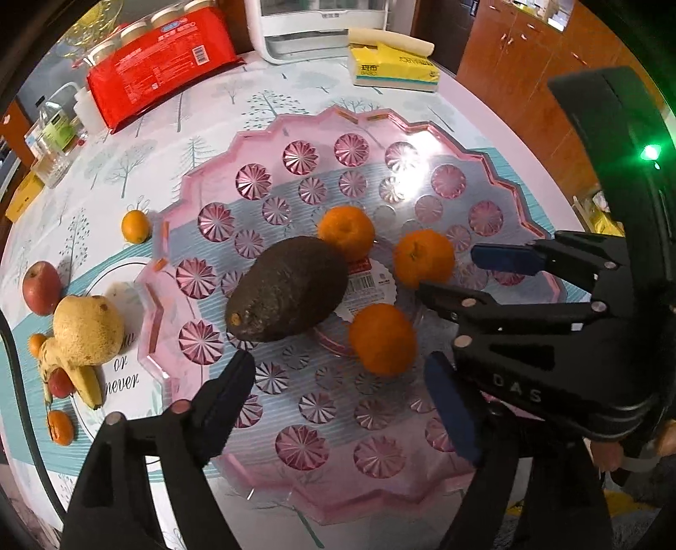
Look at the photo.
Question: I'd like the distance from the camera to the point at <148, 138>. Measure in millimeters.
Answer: 272 mm

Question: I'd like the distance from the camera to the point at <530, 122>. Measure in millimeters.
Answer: 1053 mm

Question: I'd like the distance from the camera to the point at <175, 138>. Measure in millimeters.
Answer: 266 mm

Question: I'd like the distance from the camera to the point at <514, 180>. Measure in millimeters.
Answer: 253 mm

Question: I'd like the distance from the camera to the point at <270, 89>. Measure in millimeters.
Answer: 305 mm

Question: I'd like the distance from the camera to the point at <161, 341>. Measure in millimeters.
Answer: 115 mm

